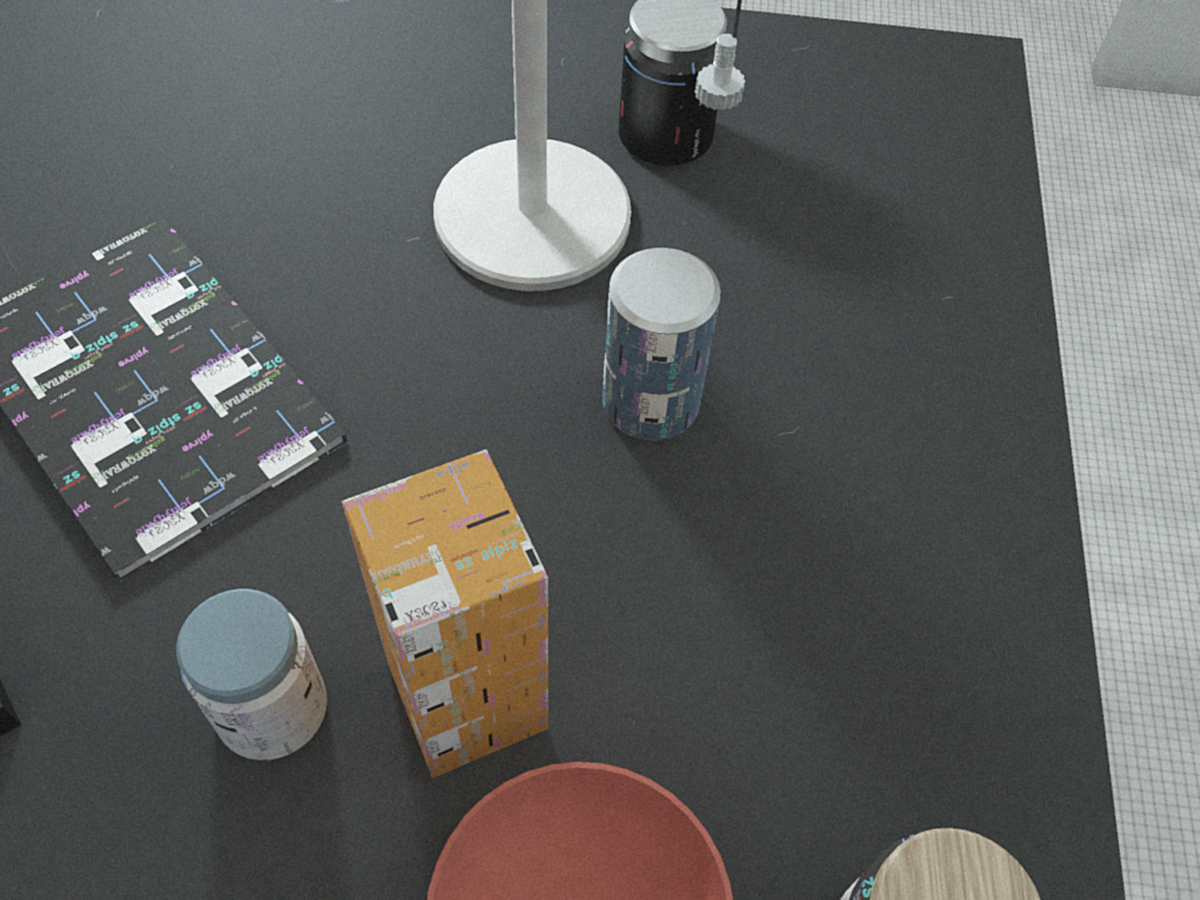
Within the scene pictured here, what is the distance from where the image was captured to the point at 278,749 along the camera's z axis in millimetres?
656

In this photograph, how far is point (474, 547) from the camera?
528 mm

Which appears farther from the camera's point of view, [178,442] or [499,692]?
[178,442]

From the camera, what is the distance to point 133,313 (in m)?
0.822

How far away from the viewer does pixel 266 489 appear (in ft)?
2.504

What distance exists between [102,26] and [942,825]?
0.889 metres

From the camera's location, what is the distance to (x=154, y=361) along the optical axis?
0.801m

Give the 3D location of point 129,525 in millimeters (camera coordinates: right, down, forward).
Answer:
(-288, 46, 734)

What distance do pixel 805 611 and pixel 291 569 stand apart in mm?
316

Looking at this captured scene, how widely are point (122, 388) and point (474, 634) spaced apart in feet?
1.249

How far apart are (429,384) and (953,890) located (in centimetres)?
46.4

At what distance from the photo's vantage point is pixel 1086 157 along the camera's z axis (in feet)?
7.539

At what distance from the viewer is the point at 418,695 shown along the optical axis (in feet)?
1.855

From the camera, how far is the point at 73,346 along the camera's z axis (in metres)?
0.805

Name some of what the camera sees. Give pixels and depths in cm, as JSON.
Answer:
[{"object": "jar", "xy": [668, 79], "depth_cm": 85.6}, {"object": "box", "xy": [457, 608], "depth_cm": 51.2}]

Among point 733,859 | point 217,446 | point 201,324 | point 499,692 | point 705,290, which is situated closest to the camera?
point 499,692

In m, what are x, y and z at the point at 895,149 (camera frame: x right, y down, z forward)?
(0.235, -0.239, 0.953)

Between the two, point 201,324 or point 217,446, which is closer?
point 217,446
